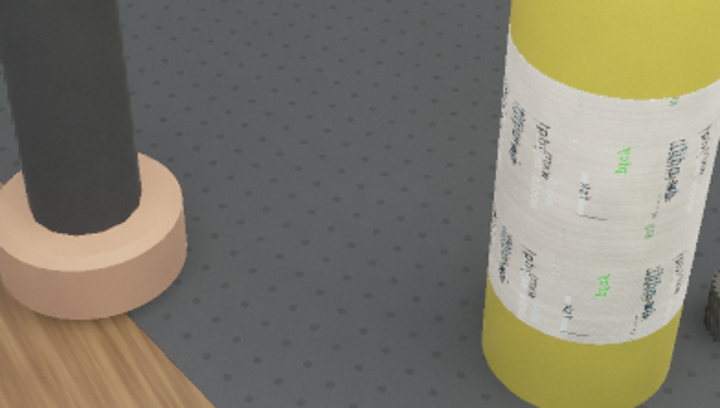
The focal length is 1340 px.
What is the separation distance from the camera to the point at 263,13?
2.390ft

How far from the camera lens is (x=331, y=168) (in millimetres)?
627

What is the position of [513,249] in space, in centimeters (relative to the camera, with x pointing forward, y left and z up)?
(48.2, -5.5, -1.6)

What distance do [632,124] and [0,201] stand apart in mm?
270

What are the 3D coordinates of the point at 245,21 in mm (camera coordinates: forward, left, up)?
(723, 62, 99)

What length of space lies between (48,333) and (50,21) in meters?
0.139

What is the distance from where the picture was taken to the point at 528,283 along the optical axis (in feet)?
1.586

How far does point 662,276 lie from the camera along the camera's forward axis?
47.3cm

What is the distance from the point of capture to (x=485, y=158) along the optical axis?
0.633 m

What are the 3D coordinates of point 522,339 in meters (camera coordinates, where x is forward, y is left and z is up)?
(0.502, -0.061, -0.050)

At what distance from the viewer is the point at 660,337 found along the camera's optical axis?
0.498 meters

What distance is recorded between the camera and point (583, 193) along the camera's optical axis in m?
0.444

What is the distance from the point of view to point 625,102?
41.7 cm

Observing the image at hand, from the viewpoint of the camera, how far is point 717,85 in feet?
1.396

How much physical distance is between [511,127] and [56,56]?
166 millimetres
